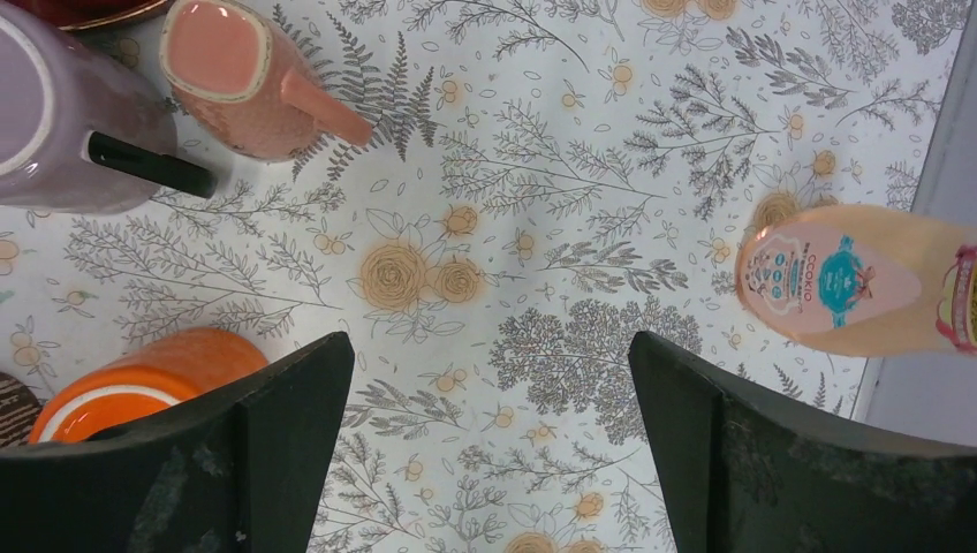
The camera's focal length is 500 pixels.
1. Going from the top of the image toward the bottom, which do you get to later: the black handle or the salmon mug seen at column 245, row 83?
the black handle
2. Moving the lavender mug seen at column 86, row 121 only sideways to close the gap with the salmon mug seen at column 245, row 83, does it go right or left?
right
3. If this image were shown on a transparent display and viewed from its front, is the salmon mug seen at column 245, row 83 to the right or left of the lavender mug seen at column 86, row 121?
right
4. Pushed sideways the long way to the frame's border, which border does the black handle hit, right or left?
right
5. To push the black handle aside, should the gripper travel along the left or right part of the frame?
left
